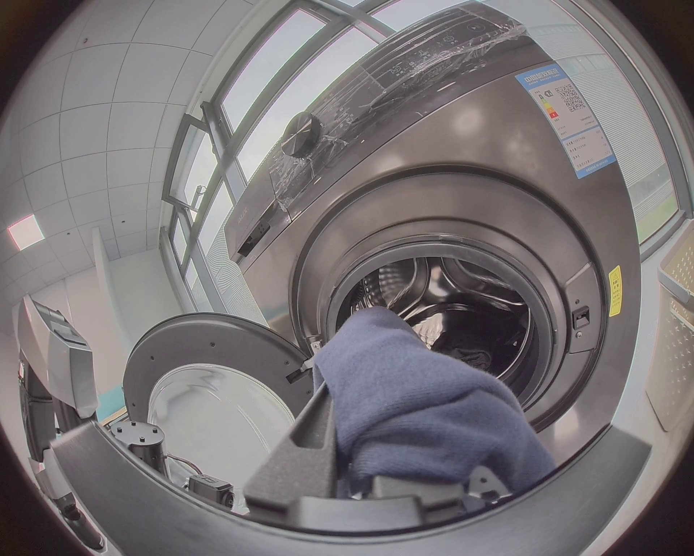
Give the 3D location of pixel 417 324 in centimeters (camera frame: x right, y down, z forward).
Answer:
(20.7, 13.8, 52.5)

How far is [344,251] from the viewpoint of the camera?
23.9 centimetres

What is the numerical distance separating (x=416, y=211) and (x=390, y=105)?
11.1 centimetres

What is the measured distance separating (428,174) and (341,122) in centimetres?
10.9

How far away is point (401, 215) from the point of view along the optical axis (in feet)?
0.62

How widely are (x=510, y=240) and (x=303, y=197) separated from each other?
238 millimetres

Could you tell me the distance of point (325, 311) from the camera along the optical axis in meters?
0.28

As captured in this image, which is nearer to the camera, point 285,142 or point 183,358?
point 285,142

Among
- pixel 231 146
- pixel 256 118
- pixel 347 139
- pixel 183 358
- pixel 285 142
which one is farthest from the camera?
pixel 231 146

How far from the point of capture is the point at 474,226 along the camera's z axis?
15.6 cm

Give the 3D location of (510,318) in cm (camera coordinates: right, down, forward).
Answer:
(42.2, 10.7, 38.3)

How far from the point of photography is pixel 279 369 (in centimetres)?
28.4

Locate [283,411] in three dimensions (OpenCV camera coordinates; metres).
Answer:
(-0.110, 0.230, 0.271)

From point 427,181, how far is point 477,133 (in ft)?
0.22

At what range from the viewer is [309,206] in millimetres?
228

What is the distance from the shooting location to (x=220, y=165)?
4.244ft

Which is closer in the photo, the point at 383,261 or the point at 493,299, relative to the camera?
the point at 383,261

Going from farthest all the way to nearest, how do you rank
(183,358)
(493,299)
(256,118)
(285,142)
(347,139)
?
1. (256,118)
2. (493,299)
3. (183,358)
4. (285,142)
5. (347,139)

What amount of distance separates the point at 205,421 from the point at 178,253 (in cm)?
394.3

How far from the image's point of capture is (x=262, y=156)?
1.23m

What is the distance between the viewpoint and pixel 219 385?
0.23 metres

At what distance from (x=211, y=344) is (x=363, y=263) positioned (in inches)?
10.79

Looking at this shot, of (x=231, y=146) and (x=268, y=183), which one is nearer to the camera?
(x=268, y=183)
